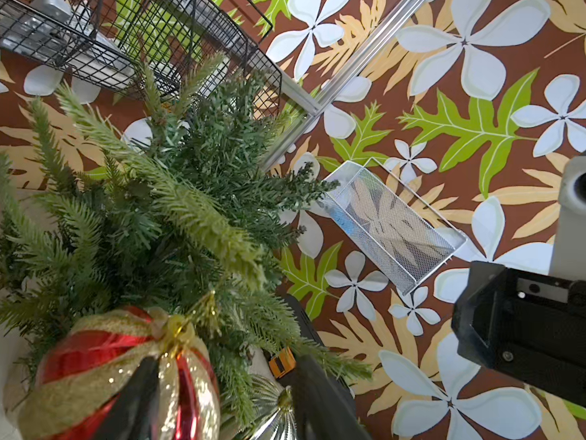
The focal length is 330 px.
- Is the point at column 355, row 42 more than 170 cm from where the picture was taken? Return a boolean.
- false
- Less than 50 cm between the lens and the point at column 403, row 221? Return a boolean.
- false
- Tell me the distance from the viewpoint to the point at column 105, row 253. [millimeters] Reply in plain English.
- The camera sees the point at column 105, row 253 at a depth of 242 mm.
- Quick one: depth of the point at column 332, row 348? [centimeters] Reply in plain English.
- From where the picture was taken, the point at column 332, row 348 is about 89.5 cm away.
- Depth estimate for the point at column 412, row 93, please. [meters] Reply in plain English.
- Relative to the camera, the point at column 412, row 93 sits at a depth of 0.825 m.
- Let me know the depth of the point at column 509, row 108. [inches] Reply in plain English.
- The point at column 509, row 108 is at a depth of 29.5 in.
